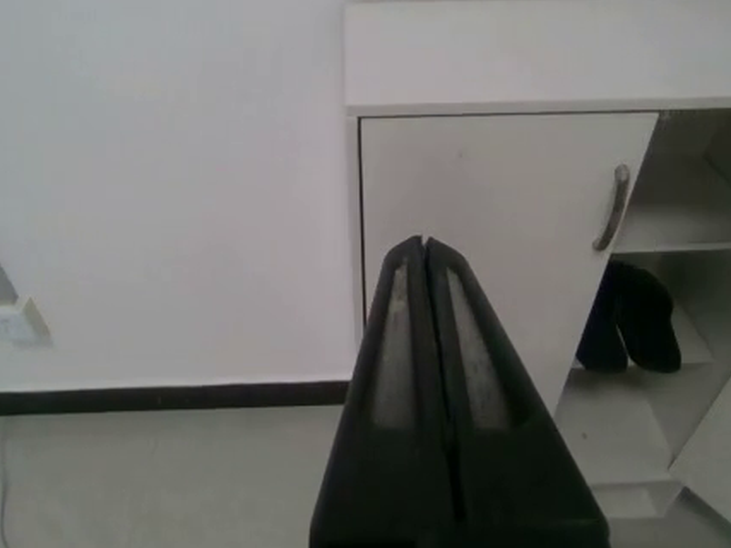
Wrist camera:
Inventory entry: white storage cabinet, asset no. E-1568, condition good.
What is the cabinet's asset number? The cabinet's asset number is E-1568.
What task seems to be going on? The gripper seems to be working at a white cabinet, perhaps to move its door.
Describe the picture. A dark two-fingered gripper points toward a white cabinet with a metal handle and open shelves holding dark items, beside a white wall with a black baseboard.
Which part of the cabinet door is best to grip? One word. Handle
What distance is the shelf at (x=697, y=232) from the camera at? Use a full sentence. Looking through the camera, the shelf at (x=697, y=232) is about 659 millimeters away.
Is distance camera to the point at (x=500, y=7) smaller than 1500 millimeters? Return a boolean. True
